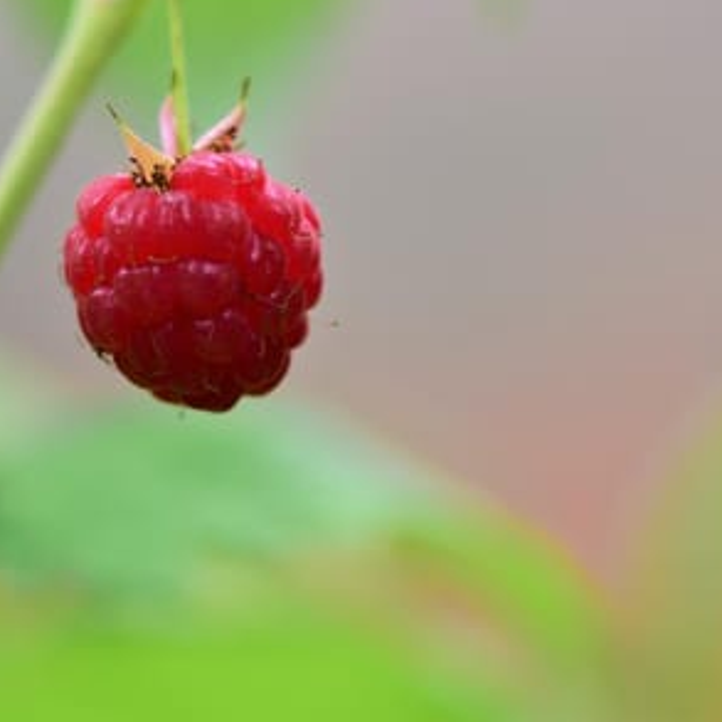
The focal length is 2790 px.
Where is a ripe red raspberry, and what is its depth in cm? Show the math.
Position in the image: (195, 272)
Endpoints: (129, 131), (230, 407)
Size in pixels = √((230 - 129)² + (407 - 131)²) = 294 px
Actual size ≈ 1.9 cm
Depth = focal length · actual size / size in pixels = 2790 · 1.9 / 294 = 18.0 cm
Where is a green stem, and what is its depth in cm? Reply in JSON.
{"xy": [176, 55], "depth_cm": 17.8}
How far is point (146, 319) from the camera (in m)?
0.183
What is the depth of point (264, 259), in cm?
18.4
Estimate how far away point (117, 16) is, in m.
0.202
